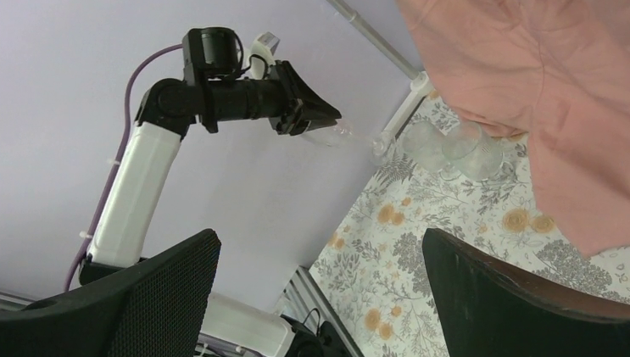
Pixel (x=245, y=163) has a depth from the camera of 0.801 meters.
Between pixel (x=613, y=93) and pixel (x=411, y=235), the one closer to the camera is pixel (x=613, y=93).
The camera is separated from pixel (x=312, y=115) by 0.560 meters.
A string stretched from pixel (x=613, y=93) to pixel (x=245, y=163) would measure 0.631 meters.
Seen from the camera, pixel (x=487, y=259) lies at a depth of 0.102 meters.
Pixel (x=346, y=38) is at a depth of 0.794 meters.
